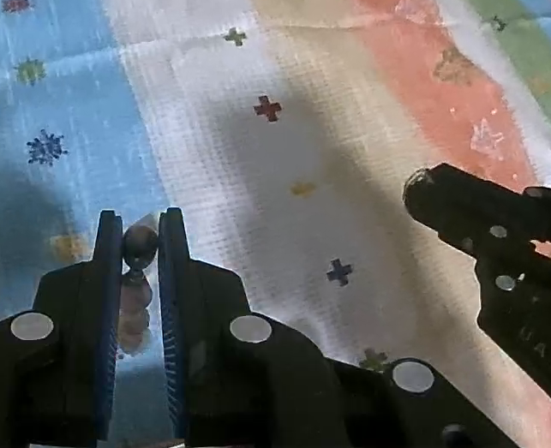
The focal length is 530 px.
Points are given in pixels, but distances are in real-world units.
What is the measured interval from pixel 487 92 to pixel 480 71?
2.3cm

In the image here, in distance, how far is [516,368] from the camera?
33.4 cm

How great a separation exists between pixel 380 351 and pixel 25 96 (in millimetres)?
259

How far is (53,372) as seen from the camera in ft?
0.249

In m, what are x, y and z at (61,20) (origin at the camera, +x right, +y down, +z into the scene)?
(-0.139, -0.132, 0.306)

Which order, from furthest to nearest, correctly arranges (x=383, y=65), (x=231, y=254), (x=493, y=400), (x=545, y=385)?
(x=383, y=65) > (x=493, y=400) > (x=231, y=254) > (x=545, y=385)

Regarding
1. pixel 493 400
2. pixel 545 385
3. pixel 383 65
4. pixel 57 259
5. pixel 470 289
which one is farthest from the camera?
pixel 383 65

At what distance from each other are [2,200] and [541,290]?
25.3 cm

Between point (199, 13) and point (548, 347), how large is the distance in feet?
1.020

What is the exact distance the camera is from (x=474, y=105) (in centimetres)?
42.4

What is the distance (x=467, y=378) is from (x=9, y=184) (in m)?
0.299

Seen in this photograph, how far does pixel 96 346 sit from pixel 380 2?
16.70 inches

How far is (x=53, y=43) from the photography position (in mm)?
298

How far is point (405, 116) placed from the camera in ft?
1.258

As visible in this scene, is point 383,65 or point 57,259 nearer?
point 57,259

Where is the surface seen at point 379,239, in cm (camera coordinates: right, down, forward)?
(6.6, 1.2, 33.2)

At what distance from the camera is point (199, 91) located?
0.324 m

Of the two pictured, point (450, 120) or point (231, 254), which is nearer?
point (231, 254)

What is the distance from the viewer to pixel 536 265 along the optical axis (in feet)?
0.554

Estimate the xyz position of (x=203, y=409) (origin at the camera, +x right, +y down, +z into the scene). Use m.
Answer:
(-0.009, 0.028, 0.076)

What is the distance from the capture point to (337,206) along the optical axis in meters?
0.330

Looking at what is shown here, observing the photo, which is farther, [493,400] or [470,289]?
[470,289]

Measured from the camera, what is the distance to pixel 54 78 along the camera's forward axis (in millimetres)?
290
